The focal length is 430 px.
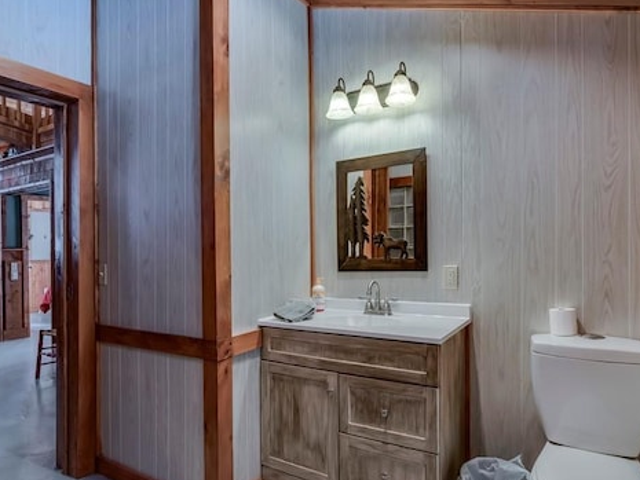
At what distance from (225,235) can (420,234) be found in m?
1.06

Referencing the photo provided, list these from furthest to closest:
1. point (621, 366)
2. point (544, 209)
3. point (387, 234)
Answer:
point (387, 234)
point (544, 209)
point (621, 366)

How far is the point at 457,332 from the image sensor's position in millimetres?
2064

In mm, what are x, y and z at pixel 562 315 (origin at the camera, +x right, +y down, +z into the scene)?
(1124, 351, 1943)

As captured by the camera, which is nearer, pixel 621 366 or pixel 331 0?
pixel 621 366

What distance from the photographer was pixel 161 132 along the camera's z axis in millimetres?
2306

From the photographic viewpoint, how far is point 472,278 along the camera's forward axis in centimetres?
224

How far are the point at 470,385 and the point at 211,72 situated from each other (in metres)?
2.04

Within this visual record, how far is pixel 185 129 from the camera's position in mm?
2197

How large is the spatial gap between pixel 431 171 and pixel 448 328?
862mm

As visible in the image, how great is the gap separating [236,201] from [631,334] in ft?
6.39

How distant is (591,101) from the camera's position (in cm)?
195

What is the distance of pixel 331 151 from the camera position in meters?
2.69

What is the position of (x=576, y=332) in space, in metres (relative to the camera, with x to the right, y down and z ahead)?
(1.19, 0.43, 1.94)

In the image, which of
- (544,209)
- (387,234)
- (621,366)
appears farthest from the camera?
(387,234)

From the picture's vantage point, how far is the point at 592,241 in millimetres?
1951

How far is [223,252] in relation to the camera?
2082 millimetres

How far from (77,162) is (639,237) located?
2.98 metres

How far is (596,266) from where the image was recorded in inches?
76.6

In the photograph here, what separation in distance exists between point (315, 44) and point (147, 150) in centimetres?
124

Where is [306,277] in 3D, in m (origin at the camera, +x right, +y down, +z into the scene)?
(-0.08, 0.23, 2.69)

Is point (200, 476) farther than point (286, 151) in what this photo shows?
No
